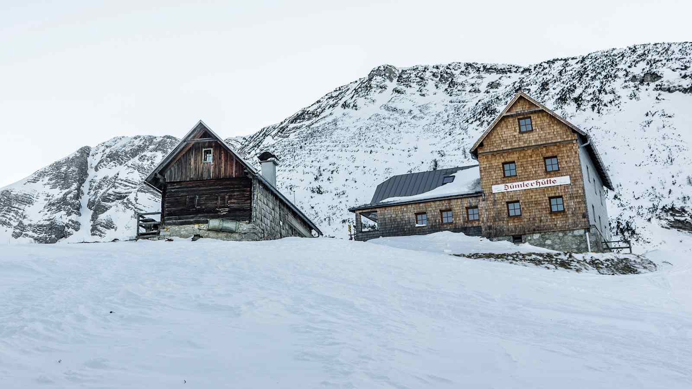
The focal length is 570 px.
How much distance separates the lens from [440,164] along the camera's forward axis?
68750mm

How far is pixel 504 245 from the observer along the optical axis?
25.7 metres

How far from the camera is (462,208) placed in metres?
29.5

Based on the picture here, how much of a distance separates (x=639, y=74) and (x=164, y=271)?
7072cm

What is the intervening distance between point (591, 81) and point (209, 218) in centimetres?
6409

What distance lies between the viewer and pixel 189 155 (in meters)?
28.8

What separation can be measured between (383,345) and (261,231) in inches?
851

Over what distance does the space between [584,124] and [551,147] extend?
41.2 m

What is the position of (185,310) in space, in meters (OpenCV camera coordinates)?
(-2.61, 1.89, 9.27)

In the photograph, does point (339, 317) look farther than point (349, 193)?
No

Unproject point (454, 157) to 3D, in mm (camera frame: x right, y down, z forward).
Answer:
(13292, -4590, 70062)

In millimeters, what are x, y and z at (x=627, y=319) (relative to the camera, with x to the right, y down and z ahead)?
(5466, 2432, 11094)

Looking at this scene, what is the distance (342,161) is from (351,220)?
22.1 metres

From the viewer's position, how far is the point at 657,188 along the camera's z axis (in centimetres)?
4716

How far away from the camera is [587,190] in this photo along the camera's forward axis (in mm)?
27641

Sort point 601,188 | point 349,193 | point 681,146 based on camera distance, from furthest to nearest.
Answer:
point 349,193
point 681,146
point 601,188

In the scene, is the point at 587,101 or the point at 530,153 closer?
the point at 530,153

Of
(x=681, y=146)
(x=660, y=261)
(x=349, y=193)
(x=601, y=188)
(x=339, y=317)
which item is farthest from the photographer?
(x=349, y=193)

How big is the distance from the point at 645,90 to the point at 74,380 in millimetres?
71579

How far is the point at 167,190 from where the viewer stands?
28.6 m

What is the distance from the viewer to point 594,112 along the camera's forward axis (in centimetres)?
6744

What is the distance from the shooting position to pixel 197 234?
2667 centimetres
